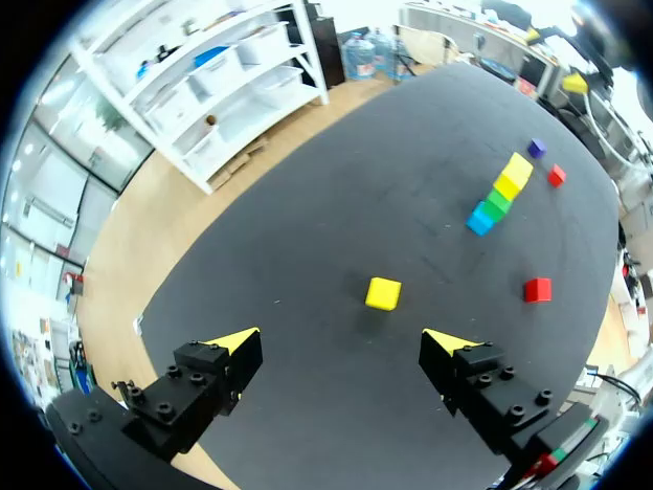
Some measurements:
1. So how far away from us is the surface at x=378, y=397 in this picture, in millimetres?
215 mm
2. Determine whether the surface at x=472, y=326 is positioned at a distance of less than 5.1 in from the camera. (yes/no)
no
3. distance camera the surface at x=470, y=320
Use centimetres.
22.2 cm
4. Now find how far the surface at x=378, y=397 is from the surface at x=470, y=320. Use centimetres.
14.9 cm
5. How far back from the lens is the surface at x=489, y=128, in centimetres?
31.5 cm
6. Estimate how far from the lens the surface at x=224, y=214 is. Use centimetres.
35.7 cm
